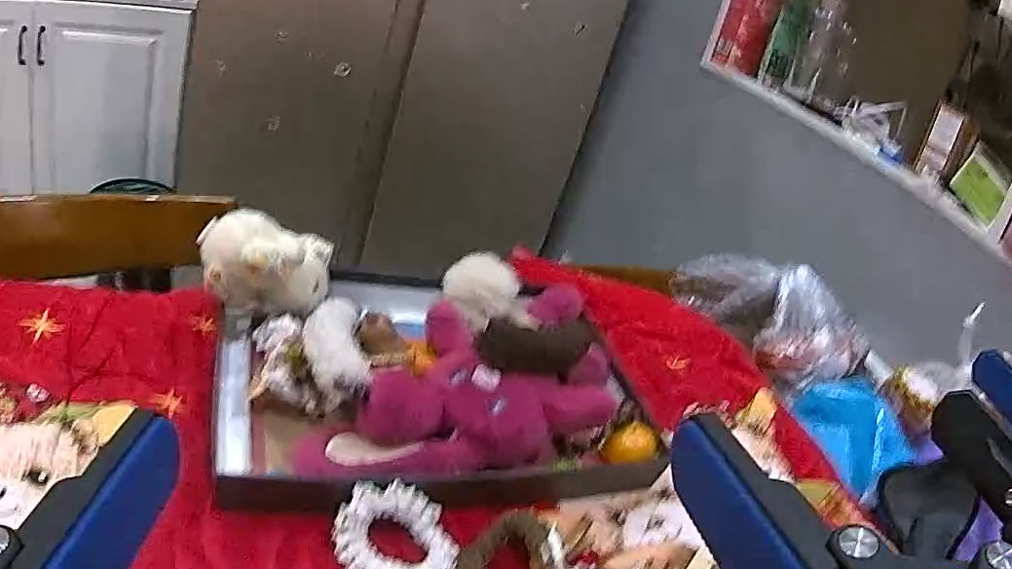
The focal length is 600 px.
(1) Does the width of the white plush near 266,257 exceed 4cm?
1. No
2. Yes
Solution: 2
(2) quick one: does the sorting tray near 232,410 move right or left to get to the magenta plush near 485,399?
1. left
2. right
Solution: 2
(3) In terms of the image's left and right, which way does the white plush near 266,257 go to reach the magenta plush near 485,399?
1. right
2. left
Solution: 1
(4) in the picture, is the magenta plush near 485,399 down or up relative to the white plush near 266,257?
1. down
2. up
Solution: 1
